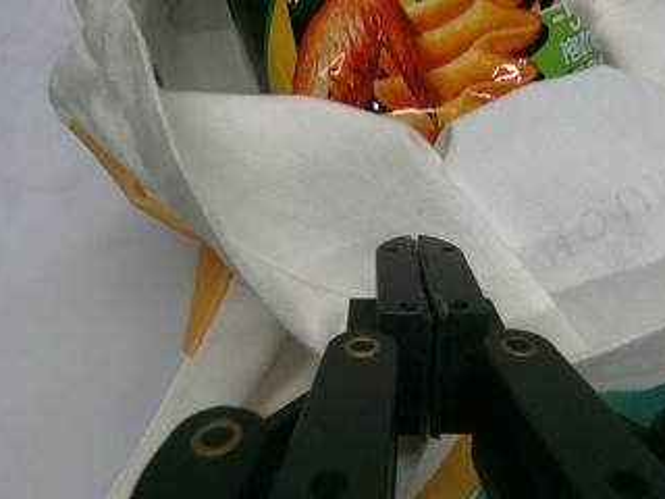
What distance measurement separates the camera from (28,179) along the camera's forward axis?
0.791ft

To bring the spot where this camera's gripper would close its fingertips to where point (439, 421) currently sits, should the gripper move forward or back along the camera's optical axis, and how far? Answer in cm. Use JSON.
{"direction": "back", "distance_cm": 3.4}

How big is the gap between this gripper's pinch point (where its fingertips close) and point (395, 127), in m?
0.041

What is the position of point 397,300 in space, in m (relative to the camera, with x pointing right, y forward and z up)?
(0.012, 0.081, -0.009)

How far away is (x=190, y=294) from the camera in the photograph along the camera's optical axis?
19.7 centimetres

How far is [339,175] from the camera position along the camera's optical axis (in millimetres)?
114

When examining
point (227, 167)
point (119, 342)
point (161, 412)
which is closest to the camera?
point (227, 167)

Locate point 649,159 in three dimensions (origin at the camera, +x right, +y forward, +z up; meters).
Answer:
(0.090, 0.120, 0.026)

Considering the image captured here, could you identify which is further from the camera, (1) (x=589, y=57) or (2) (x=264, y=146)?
(1) (x=589, y=57)

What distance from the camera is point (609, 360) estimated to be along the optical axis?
0.319ft

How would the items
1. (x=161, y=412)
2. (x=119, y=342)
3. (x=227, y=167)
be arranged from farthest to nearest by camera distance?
(x=119, y=342)
(x=161, y=412)
(x=227, y=167)

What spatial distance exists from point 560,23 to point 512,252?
0.304ft

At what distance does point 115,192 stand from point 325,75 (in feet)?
0.445

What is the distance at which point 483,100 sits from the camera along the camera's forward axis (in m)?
0.142

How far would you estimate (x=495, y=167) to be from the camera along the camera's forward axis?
4.84 inches

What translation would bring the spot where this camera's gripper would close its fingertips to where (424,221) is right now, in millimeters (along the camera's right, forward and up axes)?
(5, 0, 15)

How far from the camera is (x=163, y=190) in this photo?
111mm

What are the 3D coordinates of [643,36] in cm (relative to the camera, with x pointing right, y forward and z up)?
(14.0, 19.1, 9.6)

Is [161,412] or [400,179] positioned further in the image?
[161,412]

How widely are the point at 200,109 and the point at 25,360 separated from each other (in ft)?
0.464

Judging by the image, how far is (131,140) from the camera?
11.3 centimetres

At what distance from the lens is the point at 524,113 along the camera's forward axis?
5.18 inches

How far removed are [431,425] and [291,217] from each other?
5.9 cm

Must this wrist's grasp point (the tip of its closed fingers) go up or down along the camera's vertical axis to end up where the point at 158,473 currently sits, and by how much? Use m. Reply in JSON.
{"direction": "down", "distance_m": 0.018}

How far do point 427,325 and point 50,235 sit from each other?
0.680 ft

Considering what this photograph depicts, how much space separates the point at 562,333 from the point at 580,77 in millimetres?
89

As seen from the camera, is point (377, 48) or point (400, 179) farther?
point (377, 48)
